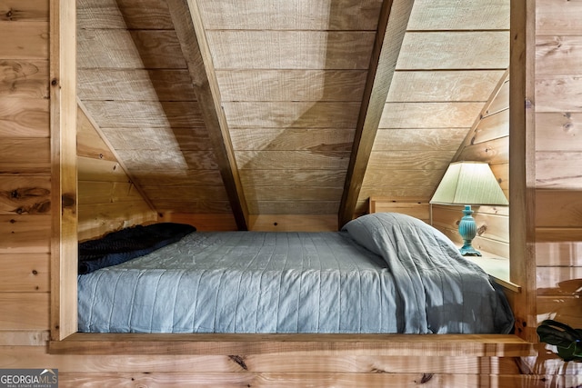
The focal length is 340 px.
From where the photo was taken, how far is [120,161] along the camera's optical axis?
2.41 meters

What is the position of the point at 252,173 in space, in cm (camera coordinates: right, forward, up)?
(-28, 241, 15)

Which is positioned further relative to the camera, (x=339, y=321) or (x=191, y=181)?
(x=191, y=181)

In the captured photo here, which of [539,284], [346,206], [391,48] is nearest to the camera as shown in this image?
[539,284]

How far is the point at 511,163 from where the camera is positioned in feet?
3.74

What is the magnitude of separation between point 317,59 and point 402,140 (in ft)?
2.67

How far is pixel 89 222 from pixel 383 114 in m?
1.90

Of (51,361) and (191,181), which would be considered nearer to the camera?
(51,361)

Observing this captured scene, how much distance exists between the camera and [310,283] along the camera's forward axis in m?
1.20

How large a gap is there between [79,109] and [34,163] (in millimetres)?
1025

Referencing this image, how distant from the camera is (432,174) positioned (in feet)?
8.07

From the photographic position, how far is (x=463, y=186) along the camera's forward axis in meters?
1.58

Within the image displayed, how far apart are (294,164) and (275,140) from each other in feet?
0.82

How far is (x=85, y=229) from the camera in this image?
6.72 feet

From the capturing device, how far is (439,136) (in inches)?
84.8

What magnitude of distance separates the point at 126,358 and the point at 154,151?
1511 millimetres

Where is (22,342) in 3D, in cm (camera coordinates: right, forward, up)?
(-89, 112, -49)

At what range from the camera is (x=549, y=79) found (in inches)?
42.7

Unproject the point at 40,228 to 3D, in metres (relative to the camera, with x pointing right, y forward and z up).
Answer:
(-0.83, 1.12, -0.11)

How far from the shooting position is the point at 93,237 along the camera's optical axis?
212cm

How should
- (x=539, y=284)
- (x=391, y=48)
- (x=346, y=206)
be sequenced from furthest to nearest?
(x=346, y=206) → (x=391, y=48) → (x=539, y=284)

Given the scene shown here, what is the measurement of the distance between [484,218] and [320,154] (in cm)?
104

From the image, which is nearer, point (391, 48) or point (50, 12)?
point (50, 12)
